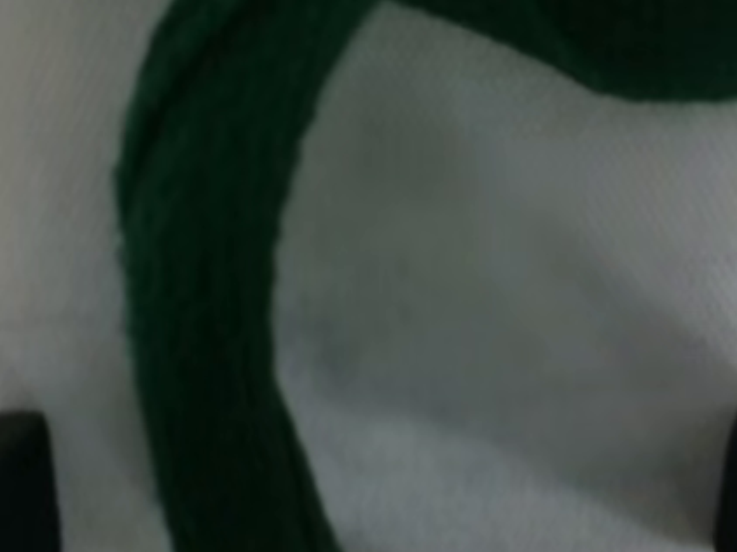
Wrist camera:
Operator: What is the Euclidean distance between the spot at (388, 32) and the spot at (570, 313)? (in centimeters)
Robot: Just about 3.7 centimeters.
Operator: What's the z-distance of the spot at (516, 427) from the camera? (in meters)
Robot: About 0.123 meters from the camera.
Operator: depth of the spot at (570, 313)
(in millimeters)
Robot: Its depth is about 118 millimeters.
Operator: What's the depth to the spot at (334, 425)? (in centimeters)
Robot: Approximately 12.3 centimeters.
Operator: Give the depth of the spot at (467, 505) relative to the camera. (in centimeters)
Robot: About 12.6 centimeters.
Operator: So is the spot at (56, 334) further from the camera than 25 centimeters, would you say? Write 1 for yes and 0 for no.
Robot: 0
